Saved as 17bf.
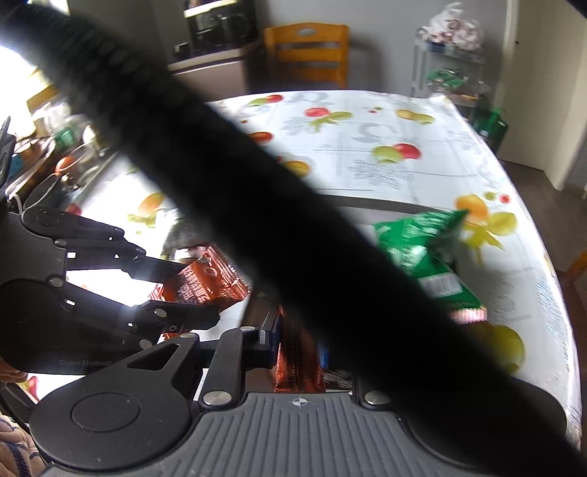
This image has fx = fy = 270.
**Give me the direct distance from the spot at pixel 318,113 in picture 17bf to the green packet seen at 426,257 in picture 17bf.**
47.5 cm.

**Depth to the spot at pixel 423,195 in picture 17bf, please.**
36.2 cm.

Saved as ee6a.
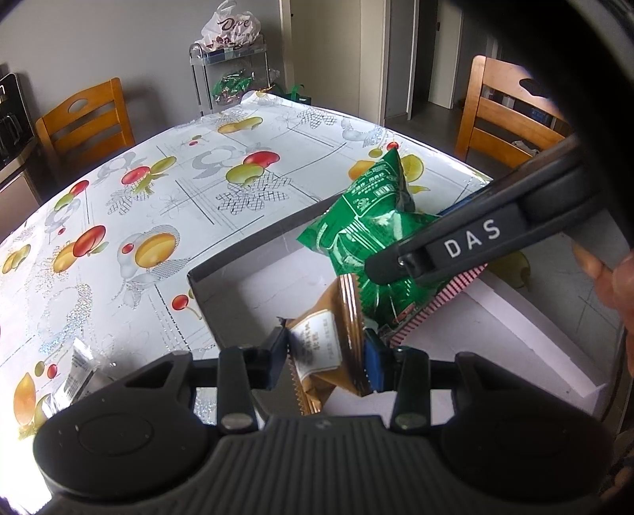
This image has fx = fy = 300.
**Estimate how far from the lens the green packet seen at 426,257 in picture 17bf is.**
20.1 cm.

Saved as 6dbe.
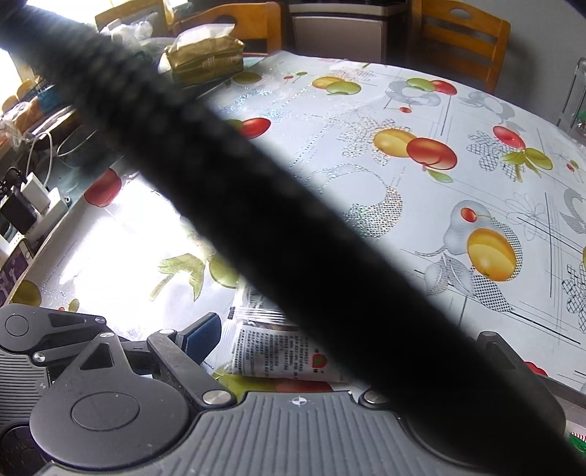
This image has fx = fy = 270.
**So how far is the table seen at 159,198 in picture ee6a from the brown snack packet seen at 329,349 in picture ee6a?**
35.6 cm.

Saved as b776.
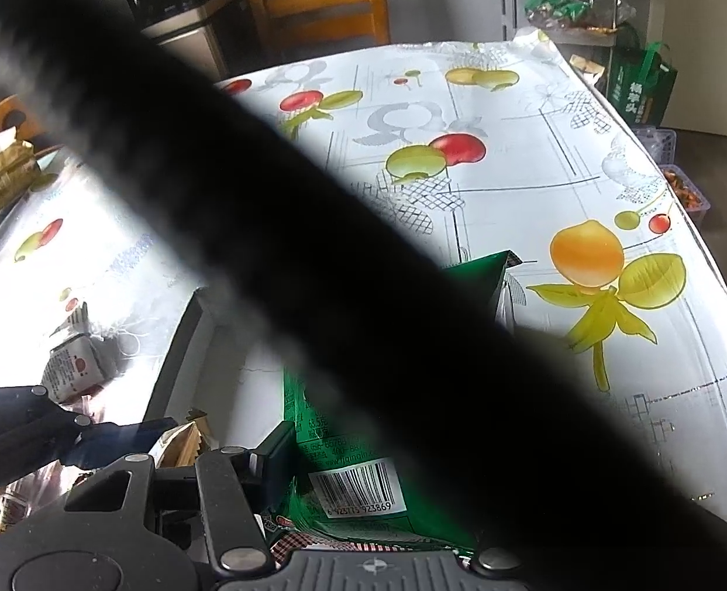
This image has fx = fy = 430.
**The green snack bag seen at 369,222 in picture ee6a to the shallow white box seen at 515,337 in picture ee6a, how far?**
16.2 cm.

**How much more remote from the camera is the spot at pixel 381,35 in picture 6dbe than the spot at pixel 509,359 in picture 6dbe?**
68.5 cm.

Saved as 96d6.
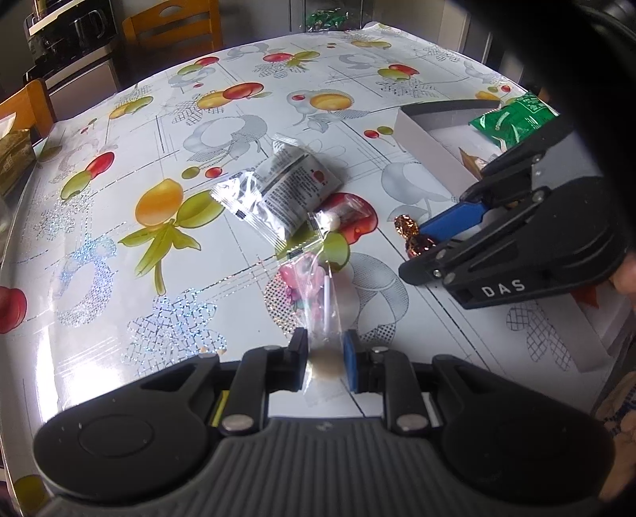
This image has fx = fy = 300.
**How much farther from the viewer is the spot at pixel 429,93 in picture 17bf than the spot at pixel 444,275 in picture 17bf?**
95.0 cm.

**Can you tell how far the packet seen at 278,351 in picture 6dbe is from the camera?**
16.3 cm.

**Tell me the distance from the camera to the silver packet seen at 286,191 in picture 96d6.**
21.9 cm.

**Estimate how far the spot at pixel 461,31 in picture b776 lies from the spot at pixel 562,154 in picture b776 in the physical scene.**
119.2 cm.

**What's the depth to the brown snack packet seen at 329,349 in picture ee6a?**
12.8 cm.

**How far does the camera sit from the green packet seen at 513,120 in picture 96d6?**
24.4 cm.

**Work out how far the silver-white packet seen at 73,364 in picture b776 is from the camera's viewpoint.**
27.9 cm.

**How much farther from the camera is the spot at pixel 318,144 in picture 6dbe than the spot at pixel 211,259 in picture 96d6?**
8.8 cm.

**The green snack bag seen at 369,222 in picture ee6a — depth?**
17.3 cm.

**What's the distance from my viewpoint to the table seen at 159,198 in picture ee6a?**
36.3 cm.

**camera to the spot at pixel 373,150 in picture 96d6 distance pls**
28.6 cm.

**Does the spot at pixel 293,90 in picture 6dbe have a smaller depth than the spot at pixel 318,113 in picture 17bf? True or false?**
True.

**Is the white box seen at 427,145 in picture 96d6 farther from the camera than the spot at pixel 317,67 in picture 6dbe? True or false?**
False.

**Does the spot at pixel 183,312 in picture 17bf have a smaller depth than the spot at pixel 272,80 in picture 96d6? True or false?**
True.

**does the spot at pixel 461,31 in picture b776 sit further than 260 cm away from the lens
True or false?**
False.

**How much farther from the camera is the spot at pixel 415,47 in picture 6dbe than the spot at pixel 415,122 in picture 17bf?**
37.6 cm.

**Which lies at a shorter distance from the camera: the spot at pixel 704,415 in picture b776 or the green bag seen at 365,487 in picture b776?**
The green bag seen at 365,487 in picture b776.

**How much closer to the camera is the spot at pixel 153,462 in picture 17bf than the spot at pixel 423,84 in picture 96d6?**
36.3 cm.

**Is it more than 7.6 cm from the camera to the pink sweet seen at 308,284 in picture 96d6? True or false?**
True.

